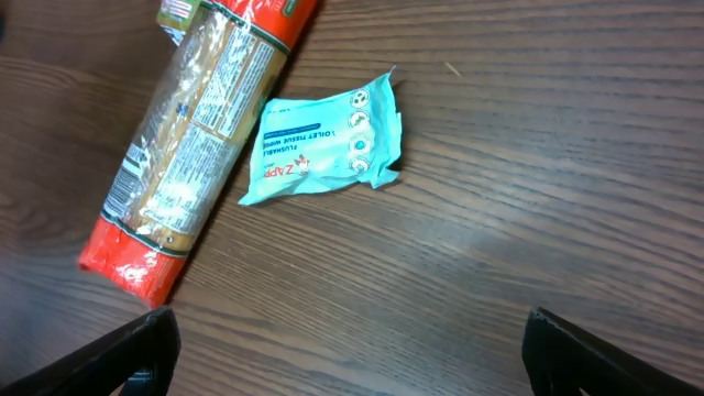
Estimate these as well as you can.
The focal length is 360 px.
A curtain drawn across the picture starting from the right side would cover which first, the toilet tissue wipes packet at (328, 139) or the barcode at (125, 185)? the toilet tissue wipes packet
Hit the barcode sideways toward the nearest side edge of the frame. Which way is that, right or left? left
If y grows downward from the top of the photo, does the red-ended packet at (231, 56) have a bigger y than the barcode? no
